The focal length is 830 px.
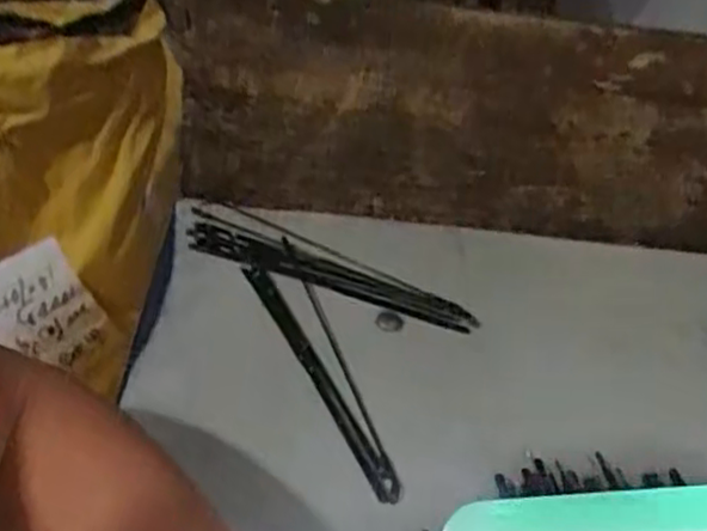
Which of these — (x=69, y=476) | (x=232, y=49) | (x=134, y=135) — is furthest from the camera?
(x=134, y=135)

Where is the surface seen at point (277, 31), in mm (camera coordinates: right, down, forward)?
(-51, -157, 558)

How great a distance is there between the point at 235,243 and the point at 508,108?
203 mm

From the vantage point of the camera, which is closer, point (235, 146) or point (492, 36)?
point (492, 36)

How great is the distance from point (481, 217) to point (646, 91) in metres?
0.141

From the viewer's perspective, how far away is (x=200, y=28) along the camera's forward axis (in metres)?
0.554

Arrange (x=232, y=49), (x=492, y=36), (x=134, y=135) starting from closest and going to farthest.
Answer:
1. (x=492, y=36)
2. (x=232, y=49)
3. (x=134, y=135)

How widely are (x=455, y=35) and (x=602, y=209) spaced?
0.555 feet

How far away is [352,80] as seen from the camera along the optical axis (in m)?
0.548

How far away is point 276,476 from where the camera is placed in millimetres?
418

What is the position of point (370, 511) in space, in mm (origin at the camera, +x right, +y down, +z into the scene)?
(8, 119, 406)

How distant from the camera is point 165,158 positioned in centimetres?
136.9

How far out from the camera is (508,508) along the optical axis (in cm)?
18.4

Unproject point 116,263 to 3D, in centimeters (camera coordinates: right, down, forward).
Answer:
(-28.7, -0.2, 99.6)

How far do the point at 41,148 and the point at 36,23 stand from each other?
7.85 inches

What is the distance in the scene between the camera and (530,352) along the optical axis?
20.46 inches

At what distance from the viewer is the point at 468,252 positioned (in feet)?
1.894

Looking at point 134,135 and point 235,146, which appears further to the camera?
point 134,135

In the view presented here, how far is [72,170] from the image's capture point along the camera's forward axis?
92.0cm

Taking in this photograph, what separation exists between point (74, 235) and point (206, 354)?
545mm

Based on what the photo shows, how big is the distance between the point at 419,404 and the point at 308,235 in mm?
150

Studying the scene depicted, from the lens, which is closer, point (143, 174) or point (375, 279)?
point (375, 279)

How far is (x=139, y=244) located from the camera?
3.283 ft
